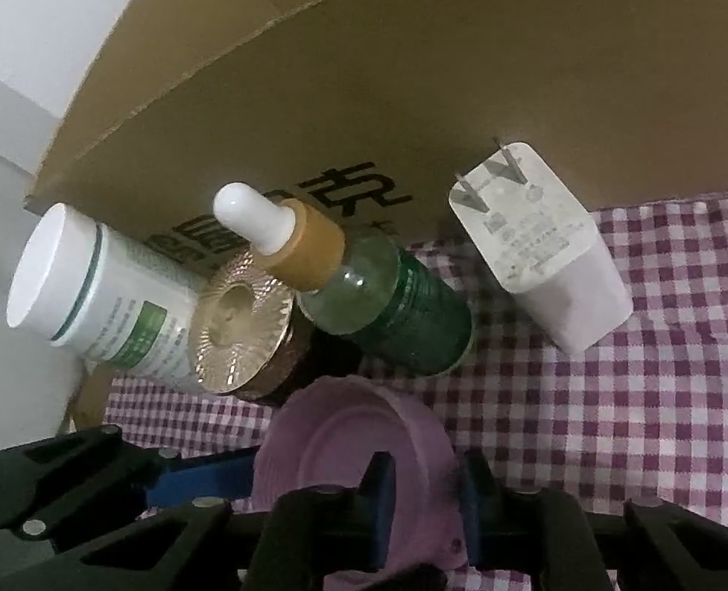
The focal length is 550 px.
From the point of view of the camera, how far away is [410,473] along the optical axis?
5.56 inches

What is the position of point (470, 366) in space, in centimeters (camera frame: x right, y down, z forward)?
(3.3, 2.2, 17.2)

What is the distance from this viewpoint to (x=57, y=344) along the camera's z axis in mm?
182

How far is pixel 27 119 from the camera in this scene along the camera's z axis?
0.714 meters

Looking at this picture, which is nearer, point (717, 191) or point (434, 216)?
point (717, 191)

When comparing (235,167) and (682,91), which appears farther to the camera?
(235,167)

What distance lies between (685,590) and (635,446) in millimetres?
85

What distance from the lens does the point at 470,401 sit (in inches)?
6.54

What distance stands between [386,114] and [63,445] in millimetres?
147

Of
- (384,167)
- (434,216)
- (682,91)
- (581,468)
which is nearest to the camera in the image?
(682,91)

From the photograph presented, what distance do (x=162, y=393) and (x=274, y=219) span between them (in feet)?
0.603

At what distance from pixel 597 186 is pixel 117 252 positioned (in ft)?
0.527

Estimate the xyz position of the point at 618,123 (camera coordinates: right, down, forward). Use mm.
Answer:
(63, -44, 125)

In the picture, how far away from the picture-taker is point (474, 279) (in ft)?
0.604

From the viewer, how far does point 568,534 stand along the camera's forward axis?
0.075 meters

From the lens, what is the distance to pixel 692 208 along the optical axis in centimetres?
14.6

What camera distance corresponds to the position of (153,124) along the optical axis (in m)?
0.149

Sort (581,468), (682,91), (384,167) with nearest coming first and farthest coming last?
(682,91) < (581,468) < (384,167)

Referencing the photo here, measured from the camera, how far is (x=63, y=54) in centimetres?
69.7

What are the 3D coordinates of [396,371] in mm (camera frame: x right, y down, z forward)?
(11, 26, 188)

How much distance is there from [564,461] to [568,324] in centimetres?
3.8

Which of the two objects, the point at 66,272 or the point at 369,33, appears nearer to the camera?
the point at 369,33

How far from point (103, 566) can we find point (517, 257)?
105 millimetres
